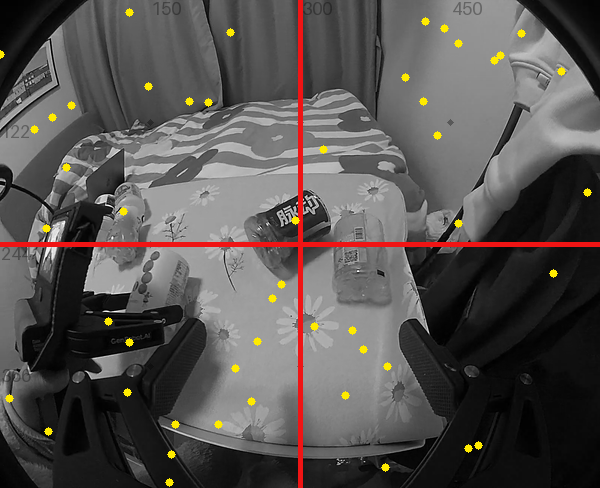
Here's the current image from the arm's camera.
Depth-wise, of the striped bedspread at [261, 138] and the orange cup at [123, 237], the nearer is the orange cup.
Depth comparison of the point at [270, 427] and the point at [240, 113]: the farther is the point at [240, 113].
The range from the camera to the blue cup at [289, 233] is ten inches.
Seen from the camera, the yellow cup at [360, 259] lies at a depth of eight inches.
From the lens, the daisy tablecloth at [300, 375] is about eight inches away.
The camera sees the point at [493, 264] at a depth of six inches.
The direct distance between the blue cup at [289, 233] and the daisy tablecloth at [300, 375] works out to six inches.
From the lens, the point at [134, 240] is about eleven inches away.
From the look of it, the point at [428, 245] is twenty-five inches from the camera.
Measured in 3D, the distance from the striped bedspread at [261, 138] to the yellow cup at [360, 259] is thirty-two inches.
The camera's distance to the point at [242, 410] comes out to seven inches.
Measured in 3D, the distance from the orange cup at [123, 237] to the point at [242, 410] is eleven inches.
